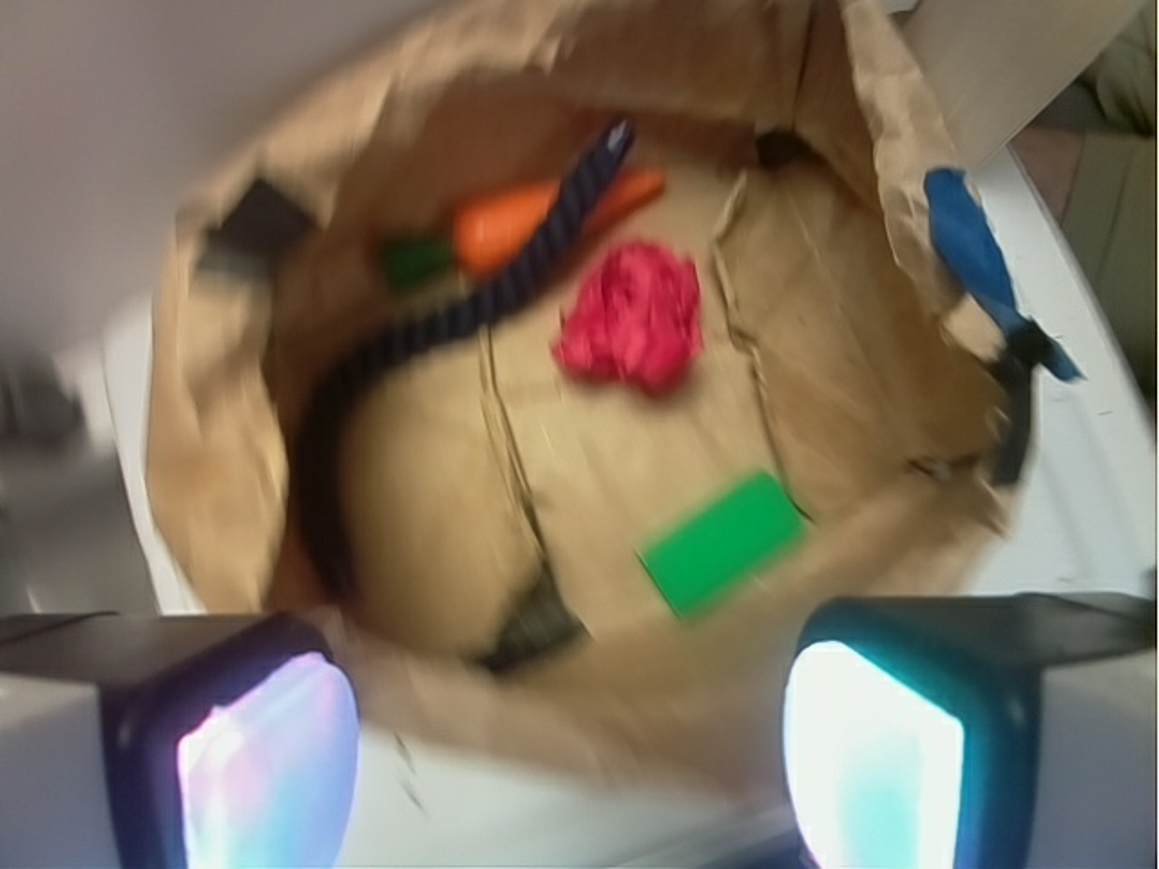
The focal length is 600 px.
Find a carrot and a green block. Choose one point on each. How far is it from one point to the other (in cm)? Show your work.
Carrot: at (517, 218), depth ≈ 24.6 cm
Green block: at (723, 544), depth ≈ 23.0 cm
Offset across the image ≈ 15.5 cm
Depth offset = 24.6 - 23.0 = 1.6 cm
Distance = √(offset across the image² + depth offset²) = √(15.5² + 1.6²) = 15.6 cm
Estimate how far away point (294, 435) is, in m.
0.257
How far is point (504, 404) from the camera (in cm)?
25.7
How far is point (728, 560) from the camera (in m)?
0.229
